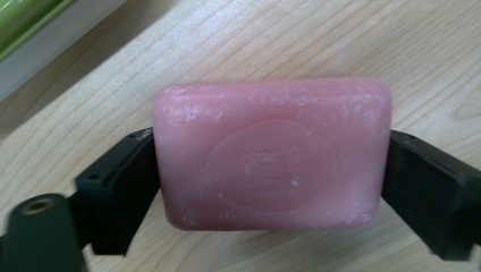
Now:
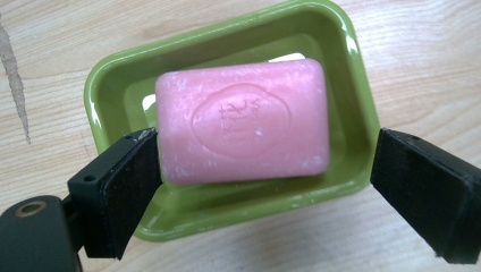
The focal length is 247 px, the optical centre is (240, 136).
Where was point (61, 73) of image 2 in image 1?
out of view
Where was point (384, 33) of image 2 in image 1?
out of view
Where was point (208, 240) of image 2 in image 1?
[34, 144]
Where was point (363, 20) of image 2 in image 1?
out of view
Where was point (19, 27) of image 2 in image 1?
out of view
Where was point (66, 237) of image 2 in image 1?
on the gripper
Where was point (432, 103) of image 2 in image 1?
out of view
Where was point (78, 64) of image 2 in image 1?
out of view
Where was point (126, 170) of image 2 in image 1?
on the gripper
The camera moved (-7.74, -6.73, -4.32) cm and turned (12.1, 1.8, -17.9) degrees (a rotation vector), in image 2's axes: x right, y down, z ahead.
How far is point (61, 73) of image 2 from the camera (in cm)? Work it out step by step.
In image 1: out of view, so can't triangulate
Depth by eye ≈ 15.4 cm
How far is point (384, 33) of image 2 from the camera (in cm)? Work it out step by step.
In image 1: out of view, so can't triangulate
Depth by eye ≈ 14.3 cm
